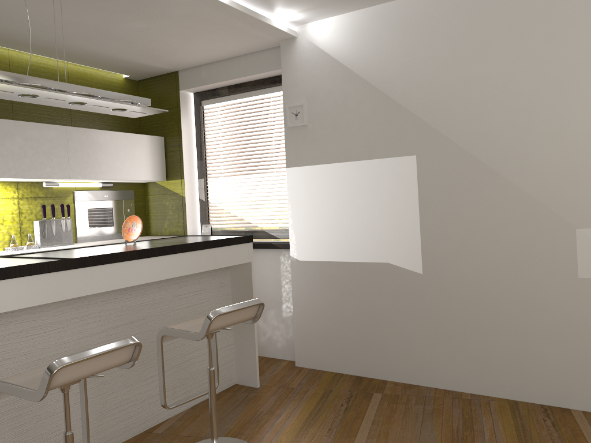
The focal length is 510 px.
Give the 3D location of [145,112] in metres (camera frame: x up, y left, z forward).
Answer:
(0.71, 0.97, 3.30)

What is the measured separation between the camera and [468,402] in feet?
11.0

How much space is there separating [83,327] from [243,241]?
125 centimetres

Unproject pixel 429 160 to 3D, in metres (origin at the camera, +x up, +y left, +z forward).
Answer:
(0.43, -0.93, 3.56)

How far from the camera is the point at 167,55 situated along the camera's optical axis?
173 inches

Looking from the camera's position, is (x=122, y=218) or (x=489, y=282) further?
(x=122, y=218)

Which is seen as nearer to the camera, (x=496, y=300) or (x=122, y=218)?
(x=496, y=300)

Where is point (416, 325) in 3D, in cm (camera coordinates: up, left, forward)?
(-75, -87, 367)

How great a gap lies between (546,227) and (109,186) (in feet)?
12.2

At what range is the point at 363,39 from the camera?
12.3ft

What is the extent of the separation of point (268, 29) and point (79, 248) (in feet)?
6.83

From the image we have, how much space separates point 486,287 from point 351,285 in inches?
39.0

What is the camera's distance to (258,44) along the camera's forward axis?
4186 mm

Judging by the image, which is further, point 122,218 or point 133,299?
point 122,218

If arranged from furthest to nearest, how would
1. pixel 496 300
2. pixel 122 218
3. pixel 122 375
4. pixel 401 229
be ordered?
pixel 122 218
pixel 401 229
pixel 496 300
pixel 122 375

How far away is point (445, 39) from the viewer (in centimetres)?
345

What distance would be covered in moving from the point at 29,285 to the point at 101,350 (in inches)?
27.2

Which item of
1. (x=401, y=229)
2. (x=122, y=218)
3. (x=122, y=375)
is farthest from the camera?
(x=122, y=218)

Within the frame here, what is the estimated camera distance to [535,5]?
10.3ft

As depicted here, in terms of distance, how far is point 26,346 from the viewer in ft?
8.29

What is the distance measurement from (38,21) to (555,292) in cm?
382

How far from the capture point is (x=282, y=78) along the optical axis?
4156mm

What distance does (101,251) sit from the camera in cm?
291
